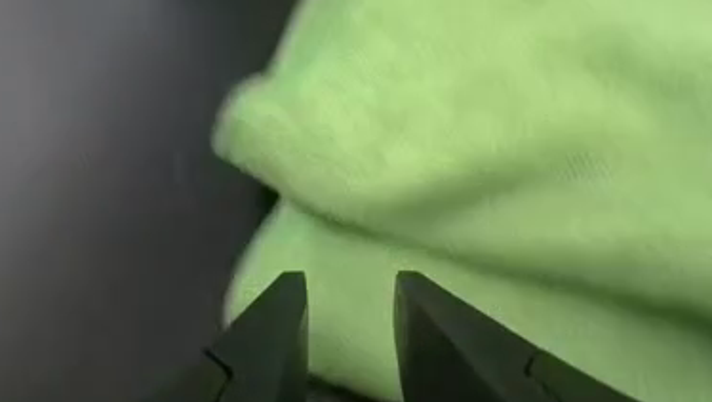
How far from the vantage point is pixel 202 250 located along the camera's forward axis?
0.18 meters

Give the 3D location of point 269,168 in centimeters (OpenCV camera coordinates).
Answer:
(-2.4, -0.9, 16.4)

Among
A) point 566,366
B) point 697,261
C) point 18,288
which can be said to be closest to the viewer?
point 566,366

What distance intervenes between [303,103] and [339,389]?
0.248 feet

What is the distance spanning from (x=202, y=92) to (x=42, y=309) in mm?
90

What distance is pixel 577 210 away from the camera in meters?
0.15

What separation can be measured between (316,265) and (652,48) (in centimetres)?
10.4

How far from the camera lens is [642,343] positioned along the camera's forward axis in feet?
0.47

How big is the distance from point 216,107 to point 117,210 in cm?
4.9

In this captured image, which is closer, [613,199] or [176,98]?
[613,199]

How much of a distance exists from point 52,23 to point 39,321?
0.14 metres

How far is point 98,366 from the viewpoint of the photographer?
162 millimetres

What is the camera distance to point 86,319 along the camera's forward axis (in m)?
0.17

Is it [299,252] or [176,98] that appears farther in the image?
[176,98]

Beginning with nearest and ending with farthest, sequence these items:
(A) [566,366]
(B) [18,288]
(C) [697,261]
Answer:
(A) [566,366] → (C) [697,261] → (B) [18,288]

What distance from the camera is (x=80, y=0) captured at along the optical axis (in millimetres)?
254

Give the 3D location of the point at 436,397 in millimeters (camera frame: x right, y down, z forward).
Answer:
(11, 27, 85)

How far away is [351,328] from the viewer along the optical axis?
14.8 cm

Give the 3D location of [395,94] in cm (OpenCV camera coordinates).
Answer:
(1.0, -2.9, 17.1)

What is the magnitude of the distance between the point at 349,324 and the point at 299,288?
0.174 ft

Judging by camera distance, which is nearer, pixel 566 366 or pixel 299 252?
pixel 566 366

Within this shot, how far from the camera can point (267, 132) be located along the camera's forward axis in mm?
164

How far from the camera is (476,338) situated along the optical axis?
0.08 meters
